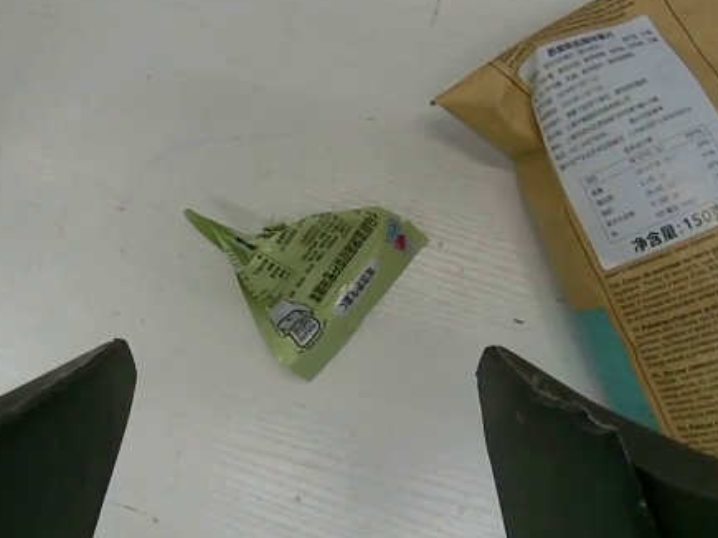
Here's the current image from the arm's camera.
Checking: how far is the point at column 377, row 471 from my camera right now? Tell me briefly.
0.305 m, roughly.
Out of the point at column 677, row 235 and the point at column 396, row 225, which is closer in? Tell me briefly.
The point at column 677, row 235, by the look of it.
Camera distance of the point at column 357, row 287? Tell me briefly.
It's 0.297 m away.
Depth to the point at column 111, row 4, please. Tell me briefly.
Maybe 0.327 m.
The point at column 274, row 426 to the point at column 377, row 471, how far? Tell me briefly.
approx 0.053 m
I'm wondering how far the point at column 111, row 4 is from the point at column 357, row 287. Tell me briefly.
Around 0.193 m, point to point.
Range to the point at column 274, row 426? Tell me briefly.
0.310 m, roughly.
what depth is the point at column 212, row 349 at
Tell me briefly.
Somewhere near 0.314 m.
